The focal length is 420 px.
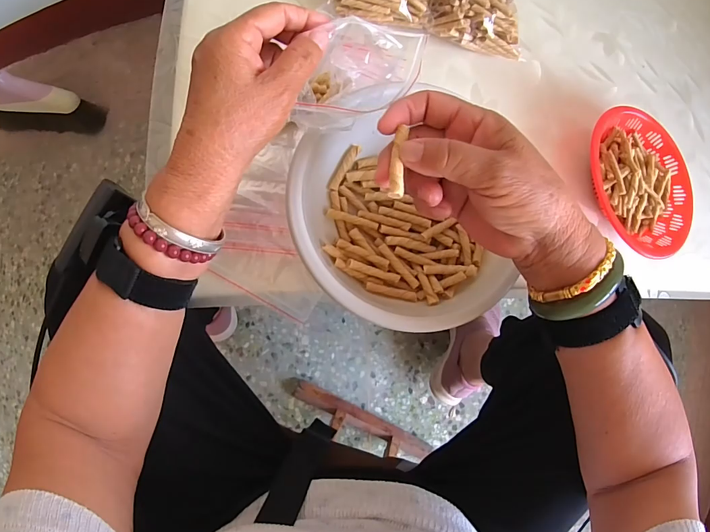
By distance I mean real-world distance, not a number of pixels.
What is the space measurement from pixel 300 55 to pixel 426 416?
2.482ft

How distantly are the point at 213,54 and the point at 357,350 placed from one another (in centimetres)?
67.6

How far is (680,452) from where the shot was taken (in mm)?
213

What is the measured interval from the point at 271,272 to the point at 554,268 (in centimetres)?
23.5

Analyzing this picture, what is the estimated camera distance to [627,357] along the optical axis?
221 millimetres

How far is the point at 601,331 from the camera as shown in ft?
0.737

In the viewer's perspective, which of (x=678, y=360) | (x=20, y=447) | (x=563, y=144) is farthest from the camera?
(x=678, y=360)

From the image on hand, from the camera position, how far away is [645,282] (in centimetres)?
40.4

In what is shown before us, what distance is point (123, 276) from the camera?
209mm

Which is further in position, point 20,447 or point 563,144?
point 563,144

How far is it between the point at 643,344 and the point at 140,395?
1.105 feet

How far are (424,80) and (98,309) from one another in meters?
0.356

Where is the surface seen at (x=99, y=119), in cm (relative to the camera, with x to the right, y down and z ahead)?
(-55.2, -35.2, 76.1)

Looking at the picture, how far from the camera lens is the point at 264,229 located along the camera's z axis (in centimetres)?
36.4

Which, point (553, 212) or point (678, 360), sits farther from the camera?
point (678, 360)

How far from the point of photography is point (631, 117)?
37.2 centimetres

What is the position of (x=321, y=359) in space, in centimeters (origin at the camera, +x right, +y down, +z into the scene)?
(-6.4, 18.2, 79.8)

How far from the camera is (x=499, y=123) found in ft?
0.716

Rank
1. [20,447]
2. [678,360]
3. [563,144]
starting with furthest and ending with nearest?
[678,360] → [563,144] → [20,447]

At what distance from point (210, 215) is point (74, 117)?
783mm

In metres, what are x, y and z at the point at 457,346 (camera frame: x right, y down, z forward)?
(0.192, 0.145, 0.748)

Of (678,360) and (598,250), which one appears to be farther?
(678,360)

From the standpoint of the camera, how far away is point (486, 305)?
1.018 feet
